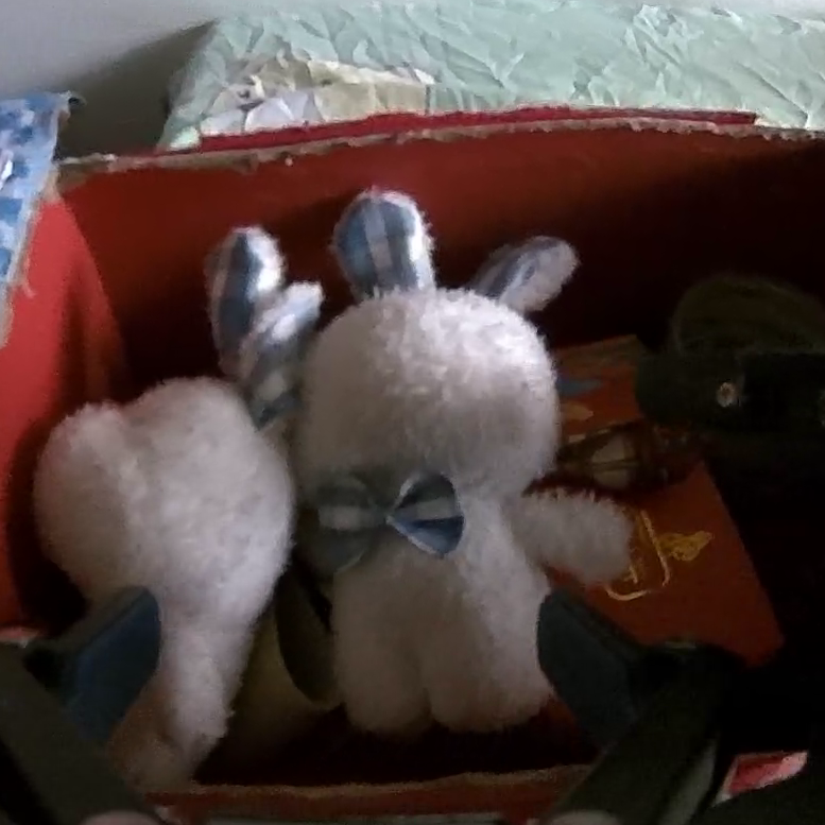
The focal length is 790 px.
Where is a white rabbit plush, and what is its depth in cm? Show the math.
Location: (428, 425)
Edge pixels: (299, 487), (558, 436)
Apparent span = sqrt((558 - 299)^2 + (487 - 436)^2) = 264 px
Actual span: about 7.1 cm
Depth = focal length * actual span / apparent span = 790 * 7.1 / 264 = 21.2 cm
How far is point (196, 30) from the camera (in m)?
0.591
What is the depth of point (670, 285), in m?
0.286
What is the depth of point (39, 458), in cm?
20.1
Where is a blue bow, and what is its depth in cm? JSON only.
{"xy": [351, 511], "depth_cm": 20.8}
